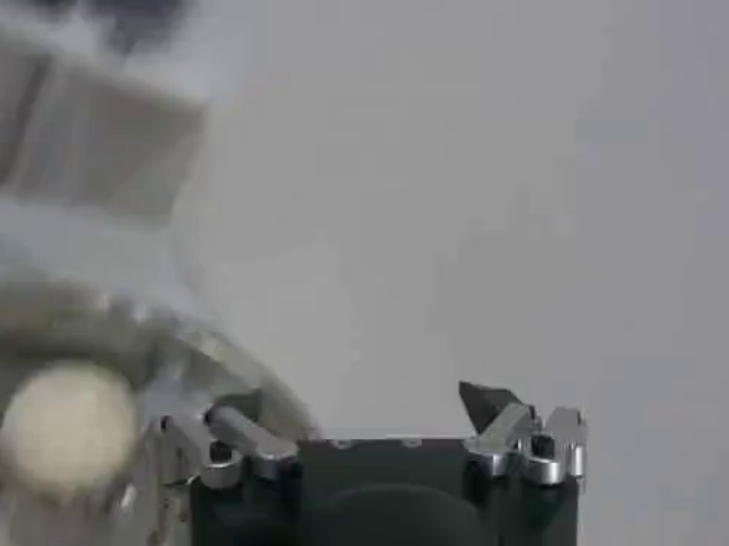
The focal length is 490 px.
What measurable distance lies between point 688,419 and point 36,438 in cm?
41.7

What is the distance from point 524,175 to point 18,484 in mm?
438

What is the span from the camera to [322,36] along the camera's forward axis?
640 mm

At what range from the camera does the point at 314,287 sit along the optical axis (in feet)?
1.94

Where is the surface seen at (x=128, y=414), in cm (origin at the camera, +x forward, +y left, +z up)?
(29.6, 14.9, -9.0)

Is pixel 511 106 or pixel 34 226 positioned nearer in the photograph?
pixel 511 106

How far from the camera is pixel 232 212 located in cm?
71.6

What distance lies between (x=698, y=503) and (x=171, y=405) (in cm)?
37.3

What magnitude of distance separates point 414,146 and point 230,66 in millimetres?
414

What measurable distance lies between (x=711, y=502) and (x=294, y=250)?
18.60 inches

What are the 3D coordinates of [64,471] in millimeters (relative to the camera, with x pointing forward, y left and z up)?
(260, 169, -111)

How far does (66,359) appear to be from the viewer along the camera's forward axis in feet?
1.02

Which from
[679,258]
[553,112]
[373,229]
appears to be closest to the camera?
[679,258]

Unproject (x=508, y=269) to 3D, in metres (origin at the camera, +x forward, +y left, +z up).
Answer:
(0.442, -0.129, 0.003)

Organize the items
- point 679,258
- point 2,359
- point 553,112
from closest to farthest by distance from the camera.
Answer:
1. point 2,359
2. point 679,258
3. point 553,112

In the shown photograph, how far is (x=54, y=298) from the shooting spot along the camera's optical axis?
287mm

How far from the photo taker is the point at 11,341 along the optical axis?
0.28 meters

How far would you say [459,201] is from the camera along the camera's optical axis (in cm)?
48.1

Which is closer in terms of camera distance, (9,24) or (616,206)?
(616,206)

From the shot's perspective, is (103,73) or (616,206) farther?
(103,73)

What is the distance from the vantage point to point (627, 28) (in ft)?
1.33

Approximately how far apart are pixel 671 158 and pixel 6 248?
73.3cm

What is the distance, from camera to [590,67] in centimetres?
42.1
